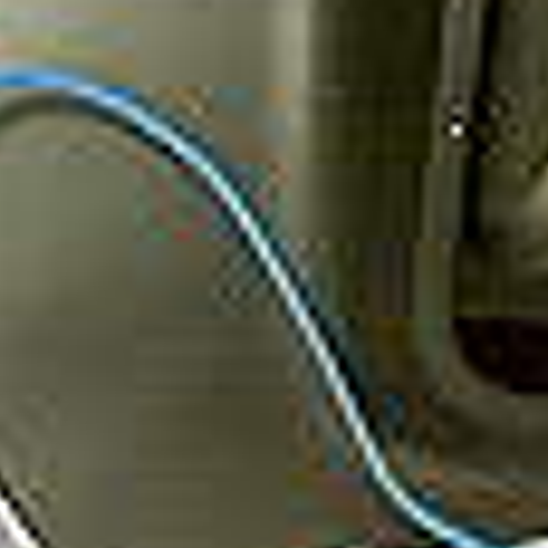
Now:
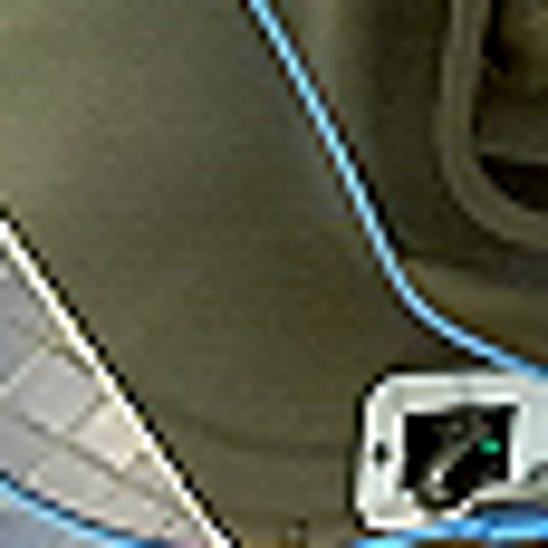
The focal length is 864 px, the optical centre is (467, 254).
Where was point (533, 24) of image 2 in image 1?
[512, 215]
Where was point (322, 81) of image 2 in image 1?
[292, 263]
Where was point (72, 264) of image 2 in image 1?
[31, 479]
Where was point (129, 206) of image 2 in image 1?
[93, 413]
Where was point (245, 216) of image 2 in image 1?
[215, 413]
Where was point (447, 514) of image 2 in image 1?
out of view
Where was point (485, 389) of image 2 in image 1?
out of view
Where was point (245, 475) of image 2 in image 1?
out of view
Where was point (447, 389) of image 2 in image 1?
out of view
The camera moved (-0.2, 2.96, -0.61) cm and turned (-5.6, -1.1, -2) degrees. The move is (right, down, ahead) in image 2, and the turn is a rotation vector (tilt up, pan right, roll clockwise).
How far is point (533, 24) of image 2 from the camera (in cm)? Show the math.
In image 1: (512, 215)
Lens distortion: small
Corrected for the turn = (512, 215) rotated by (5.6, 1.1, 2) degrees = (532, 132)
Shift in y = 132 - 24 = 108 px
Pixels from centre = 132 - 254 = -122 px
Depth = (focal length * move down - pixels from centre * move ahead) / shift = (864 * 2.96 - (-122) * (-0.61)) / 108 = (2557.44 - 74.42) / 108 = 2483.02 / 108 = 23.0 cm
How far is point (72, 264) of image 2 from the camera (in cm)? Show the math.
In image 1: (31, 479)
Lens distortion: small
Corrected for the turn = (31, 479) rotated by (5.6, 1.1, 2) degrees = (54, 375)
Shift in y = 375 - 264 = 111 px
Pixels from centre = 375 - 254 = 121 px
Depth = (focal length * move down - pixels from centre * move ahead) / shift = (864 * 2.96 - 121 * (-0.61)) / 111 = (2557.44 - (-73.81)) / 111 = 2631.25 / 111 = 23.7 cm
